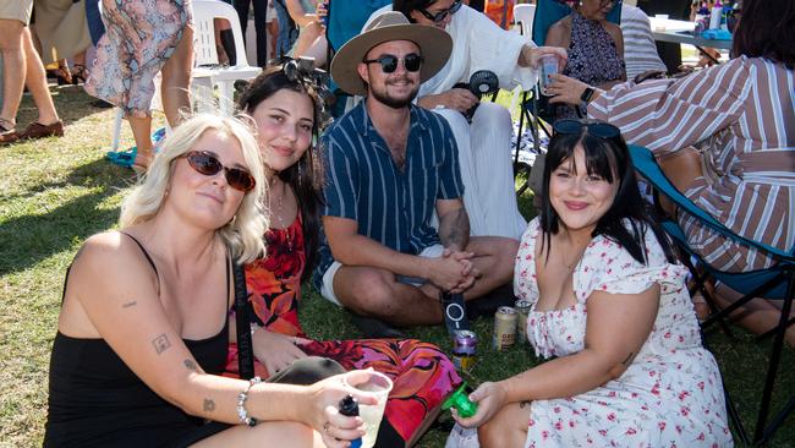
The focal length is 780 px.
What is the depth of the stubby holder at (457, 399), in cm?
222.5
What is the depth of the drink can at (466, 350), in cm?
333.6
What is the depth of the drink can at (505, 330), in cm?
352.1
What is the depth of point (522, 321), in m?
3.588
